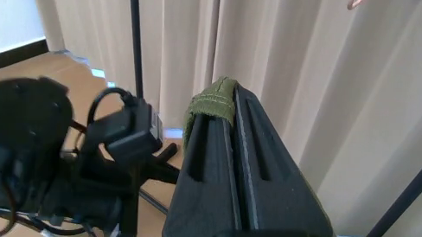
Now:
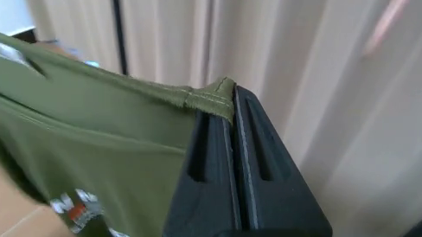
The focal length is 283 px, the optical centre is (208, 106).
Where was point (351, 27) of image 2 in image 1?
[342, 27]
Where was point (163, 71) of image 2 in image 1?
[168, 75]
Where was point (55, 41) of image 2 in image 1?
[65, 51]
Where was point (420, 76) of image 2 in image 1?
[405, 69]
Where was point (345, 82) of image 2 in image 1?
[339, 78]
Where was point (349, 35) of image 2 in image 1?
[341, 35]
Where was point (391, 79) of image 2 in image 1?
[379, 72]
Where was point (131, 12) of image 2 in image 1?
[141, 20]
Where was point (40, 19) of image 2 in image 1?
[50, 29]
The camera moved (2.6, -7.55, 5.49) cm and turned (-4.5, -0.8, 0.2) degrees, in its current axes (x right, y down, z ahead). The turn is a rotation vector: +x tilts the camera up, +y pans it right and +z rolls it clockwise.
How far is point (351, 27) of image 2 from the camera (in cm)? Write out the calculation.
Same point in image 1: (342, 27)
Lens distortion: small
Without the rotation = (342, 27) rotated by (4.5, 0.8, -0.2) degrees = (350, 1)
Parallax in y = 1 - 27 = -26 px
Pixels from centre = 1 - 106 = -105 px
Depth = (focal length × move down - pixels from centre × move ahead) / parallax = (283 × (-7.55) - (-105) × 5.49) / (-26) = (-2136.65 - (-576.45)) / (-26) = -1560.2 / (-26) = 60.0 cm
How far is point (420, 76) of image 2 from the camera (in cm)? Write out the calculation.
Same point in image 1: (405, 69)
Lens distortion: small
Without the rotation = (405, 69) rotated by (4.5, 0.8, -0.2) degrees = (414, 45)
Parallax in y = 45 - 76 = -31 px
Pixels from centre = 45 - 106 = -61 px
Depth = (focal length × move down - pixels from centre × move ahead) / parallax = (283 × (-7.55) - (-61) × 5.49) / (-31) = (-2136.65 - (-334.89)) / (-31) = -1801.76 / (-31) = 58.1 cm
